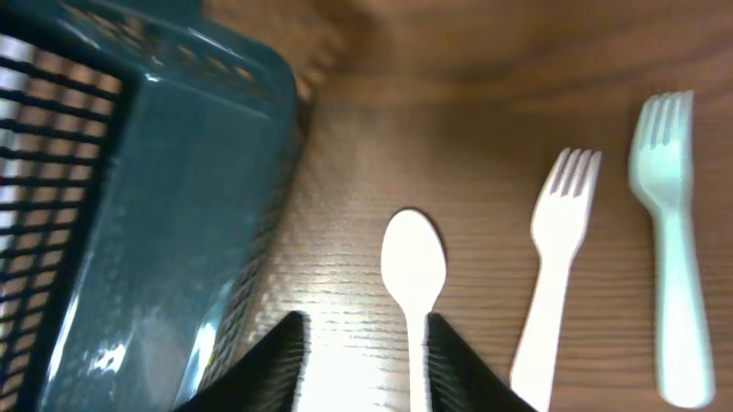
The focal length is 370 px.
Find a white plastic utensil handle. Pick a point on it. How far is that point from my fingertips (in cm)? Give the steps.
Where the fingertips would meet: pixel (362, 340), depth ≈ 9.5 cm
White plastic utensil handle: pixel (685, 375), depth ≈ 19.4 cm
Ahead = object depth − fingertip depth = 19.4 − 9.5 = 9.9 cm
Right of the fingertips ≈ 17.0 cm
Down from the fingertips ≈ 5.5 cm
Total distance = √(ahead² + right² + down²) = √(9.9² + 17.0² + 5.5²) = 20.4 cm
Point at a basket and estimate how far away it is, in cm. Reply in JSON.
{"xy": [151, 144], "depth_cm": 21.2}
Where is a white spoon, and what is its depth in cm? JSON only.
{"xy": [414, 256], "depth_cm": 20.2}
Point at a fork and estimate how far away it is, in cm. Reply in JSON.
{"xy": [566, 195], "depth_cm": 19.5}
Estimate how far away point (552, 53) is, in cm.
19.3
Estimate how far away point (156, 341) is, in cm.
21.8
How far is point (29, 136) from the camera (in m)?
0.175
